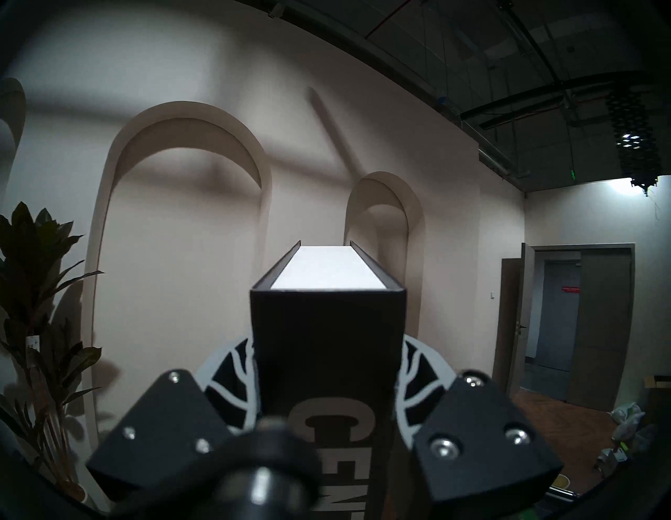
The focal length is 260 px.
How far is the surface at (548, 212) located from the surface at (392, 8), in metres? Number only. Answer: 3.50
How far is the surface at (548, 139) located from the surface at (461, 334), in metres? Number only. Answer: 3.41
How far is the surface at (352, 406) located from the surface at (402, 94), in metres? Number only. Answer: 2.38
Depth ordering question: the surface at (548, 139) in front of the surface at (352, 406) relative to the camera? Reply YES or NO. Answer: NO
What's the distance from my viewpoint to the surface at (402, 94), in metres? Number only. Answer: 1.94
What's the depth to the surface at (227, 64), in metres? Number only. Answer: 1.24
